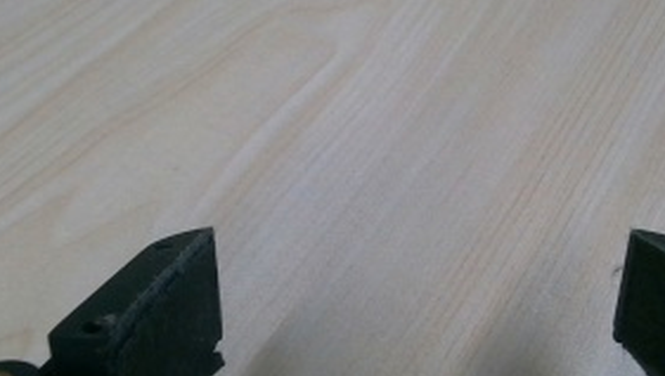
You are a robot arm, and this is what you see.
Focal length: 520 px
Q1. is pixel (398, 365) more distant from the lens than pixel (162, 124)
A1. No.

Q2. is pixel (448, 296) more distant from the lens than pixel (349, 131)
A2. No.

Q3. is pixel (131, 339) more distant from the lens than pixel (280, 67)
A3. No.

Q4. Depth reading at pixel (351, 228)? Reply in plain English.
A4. Pixel (351, 228) lies at roughly 5.2 inches from the camera.

Q5. Say how far pixel (351, 228) is from pixel (162, 124). Reply in plain English.
A5. The estimated distance from pixel (162, 124) to pixel (351, 228) is 2.5 inches.

